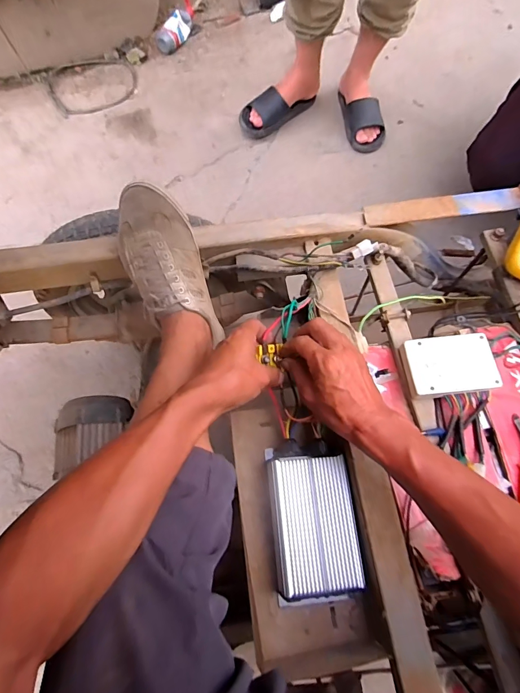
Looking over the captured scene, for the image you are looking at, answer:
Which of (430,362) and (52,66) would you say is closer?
(430,362)

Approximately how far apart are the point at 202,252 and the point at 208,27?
125.8 cm

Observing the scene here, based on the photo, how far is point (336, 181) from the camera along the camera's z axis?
1139 mm

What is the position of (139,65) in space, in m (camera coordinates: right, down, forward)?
(-0.413, -0.967, 1.323)

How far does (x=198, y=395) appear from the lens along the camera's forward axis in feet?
1.185

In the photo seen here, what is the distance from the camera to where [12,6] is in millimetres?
1127

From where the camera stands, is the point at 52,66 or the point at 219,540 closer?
the point at 219,540

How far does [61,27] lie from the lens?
1.207 meters

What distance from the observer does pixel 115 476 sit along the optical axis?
28.9cm

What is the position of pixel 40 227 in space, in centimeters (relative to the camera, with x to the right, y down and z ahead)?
(-65.1, -35.2, 114.2)

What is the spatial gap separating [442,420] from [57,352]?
0.927 meters

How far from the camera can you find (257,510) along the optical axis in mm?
500

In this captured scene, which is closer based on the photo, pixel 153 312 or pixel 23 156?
pixel 153 312

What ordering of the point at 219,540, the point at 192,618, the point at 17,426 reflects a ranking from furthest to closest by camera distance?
the point at 17,426 → the point at 219,540 → the point at 192,618

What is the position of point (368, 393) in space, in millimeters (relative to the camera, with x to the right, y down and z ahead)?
(117, 51, 416)

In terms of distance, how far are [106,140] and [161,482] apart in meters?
1.253

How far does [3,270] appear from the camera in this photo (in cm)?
54.0

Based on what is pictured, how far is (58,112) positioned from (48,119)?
0.042 meters

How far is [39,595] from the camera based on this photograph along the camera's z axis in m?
0.227

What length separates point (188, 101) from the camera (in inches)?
49.88

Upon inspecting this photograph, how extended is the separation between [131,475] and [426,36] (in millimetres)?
1616

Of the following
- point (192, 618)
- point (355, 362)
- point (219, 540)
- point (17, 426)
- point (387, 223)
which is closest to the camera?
point (192, 618)

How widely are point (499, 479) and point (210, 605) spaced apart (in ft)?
1.346
